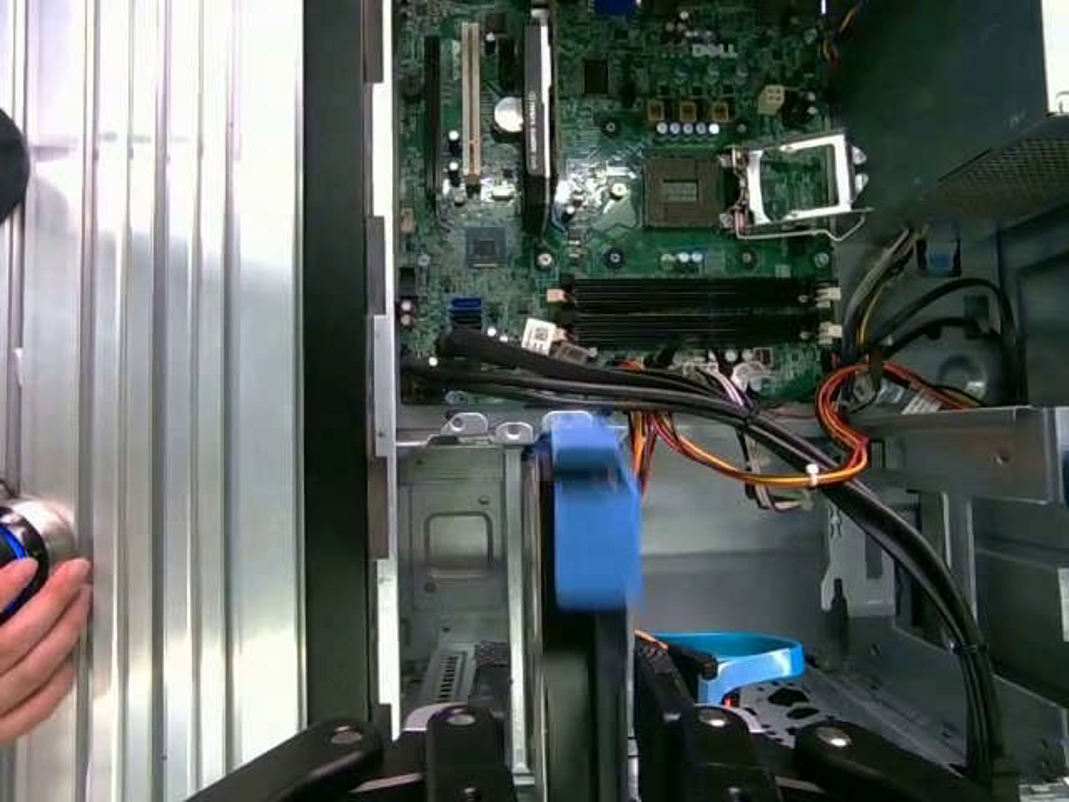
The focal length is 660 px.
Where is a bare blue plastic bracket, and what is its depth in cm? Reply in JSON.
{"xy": [595, 493], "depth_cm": 12.2}
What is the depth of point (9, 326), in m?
0.365
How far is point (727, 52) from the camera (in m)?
0.375
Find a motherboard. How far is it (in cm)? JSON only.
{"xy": [592, 216], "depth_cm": 36.6}
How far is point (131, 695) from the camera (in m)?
0.359
